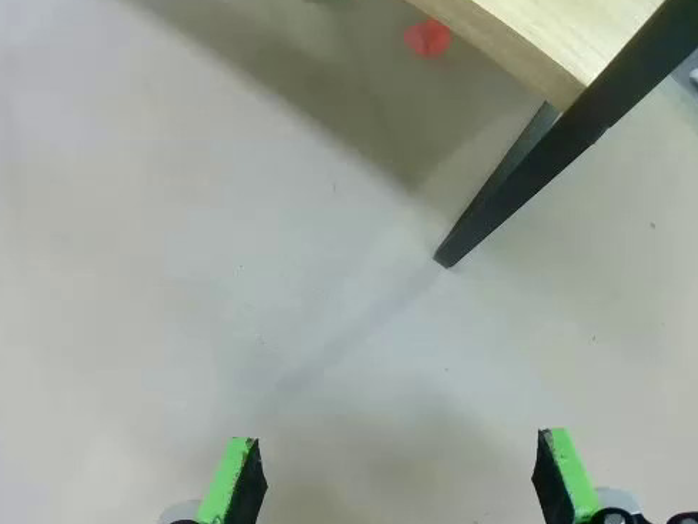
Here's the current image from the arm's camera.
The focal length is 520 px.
Prompt: Depth reading at the spot at [468, 12]?
1) 22.6 cm 2) 11.9 cm
Response: 2) 11.9 cm

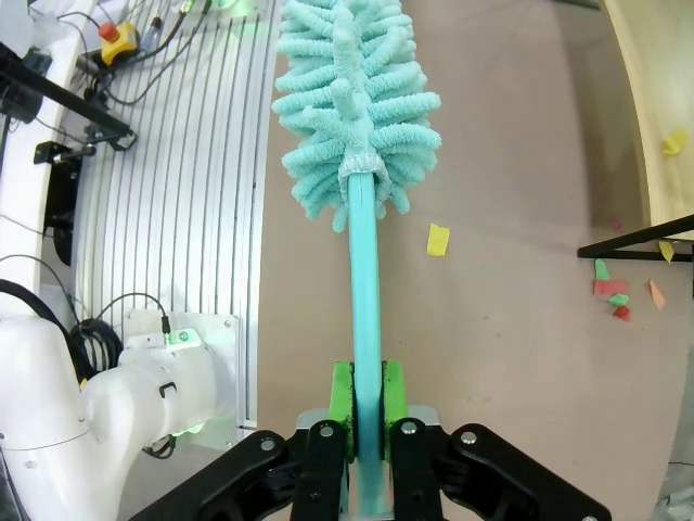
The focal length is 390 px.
Prompt: Depth reading at the spot at [110, 432]?
1) 35.9 cm 2) 24.5 cm 3) 52.4 cm
Response: 1) 35.9 cm

